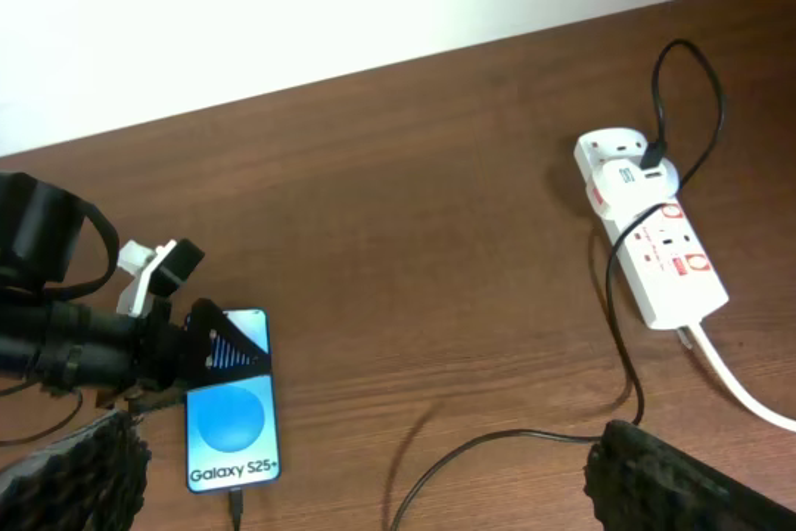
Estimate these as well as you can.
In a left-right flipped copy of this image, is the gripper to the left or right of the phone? Left
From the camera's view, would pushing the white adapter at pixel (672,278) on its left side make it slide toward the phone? No
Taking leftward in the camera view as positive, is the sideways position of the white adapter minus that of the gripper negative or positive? Negative
